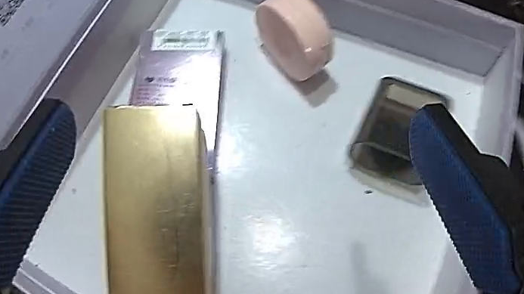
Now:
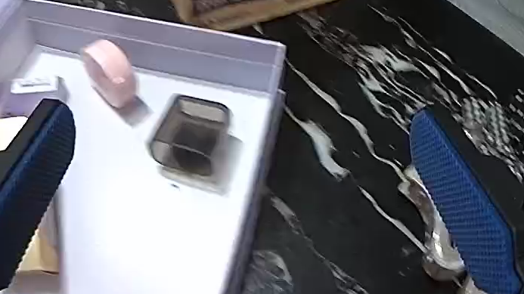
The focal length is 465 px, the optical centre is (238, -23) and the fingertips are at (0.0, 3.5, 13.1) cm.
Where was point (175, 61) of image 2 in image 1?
[375, 26]
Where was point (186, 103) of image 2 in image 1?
[394, 88]
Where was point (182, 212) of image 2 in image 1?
[376, 228]
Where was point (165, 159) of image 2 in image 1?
[361, 156]
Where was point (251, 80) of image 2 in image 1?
[472, 62]
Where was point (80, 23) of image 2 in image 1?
out of view
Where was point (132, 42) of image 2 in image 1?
out of view
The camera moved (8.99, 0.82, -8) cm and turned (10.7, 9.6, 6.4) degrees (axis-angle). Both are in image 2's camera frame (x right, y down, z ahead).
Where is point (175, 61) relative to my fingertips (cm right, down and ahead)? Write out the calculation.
Same point in image 1: (375, 26)
Lens distortion: small
With the camera's turn undone = (375, 26) rotated by (-10.7, -9.6, -6.4) degrees = (306, 102)
Disparity in x = 306 - 175 = 131 px
Pixels from centre = 306 - 238 = 68 px
Depth = (focal length × move right - pixels from centre × move ahead) / disparity = (465 × 8.99 - 68 × (-8)) / 131 = (4180.35 - (-544)) / 131 = 4724.35 / 131 = 36.1 cm
Right of the camera ≈ -5.0 cm
Down from the camera ≈ 6.6 cm
From the fingertips = (right, down, depth) - fingertips = (-5.0, 6.6, 36.1) - (0.0, 3.5, 13.1) = (-5.0, 3.1, 23.0) cm
Between the fingers? no
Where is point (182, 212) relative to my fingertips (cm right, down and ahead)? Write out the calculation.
Same point in image 1: (376, 228)
Lens distortion: too large to triangulate
Depth ≈ 27.3 cm
Right of the camera ≈ -3.6 cm
Down from the camera ≈ 15.3 cm
From the fingertips = (right, down, depth) - fingertips = (-3.6, 15.3, 27.3) - (0.0, 3.5, 13.1) = (-3.6, 11.8, 14.2) cm
Between the fingers? no
